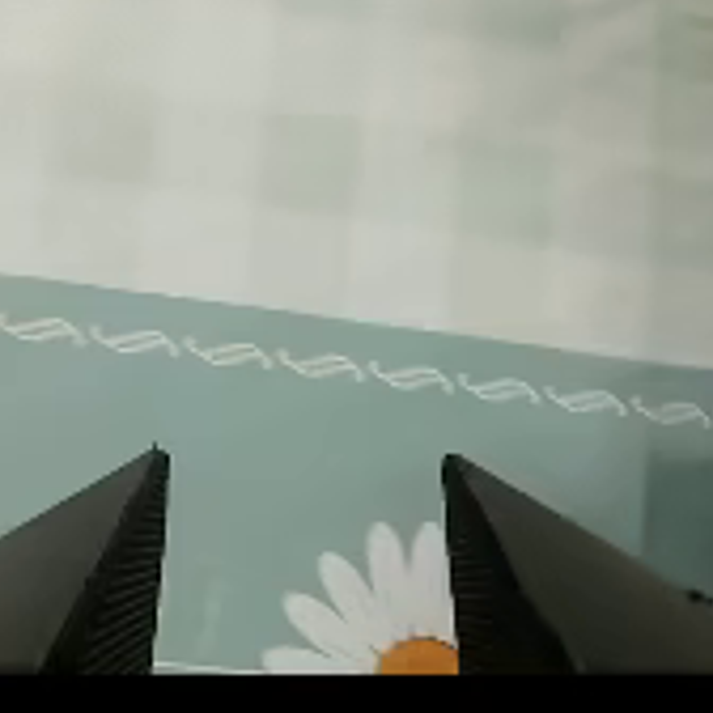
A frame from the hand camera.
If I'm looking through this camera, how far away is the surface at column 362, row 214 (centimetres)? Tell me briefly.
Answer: Estimated at 39.7 centimeters.
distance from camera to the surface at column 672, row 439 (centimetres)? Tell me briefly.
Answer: The camera is 40.7 centimeters from the surface at column 672, row 439.
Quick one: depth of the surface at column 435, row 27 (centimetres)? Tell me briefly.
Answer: About 40.9 centimeters from the camera.
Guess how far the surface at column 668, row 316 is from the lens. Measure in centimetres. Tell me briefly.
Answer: Depth: 41.2 centimeters.
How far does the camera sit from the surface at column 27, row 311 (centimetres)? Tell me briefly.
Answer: About 37.3 centimeters from the camera.
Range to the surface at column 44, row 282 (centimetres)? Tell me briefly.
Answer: Maybe 37.5 centimeters.
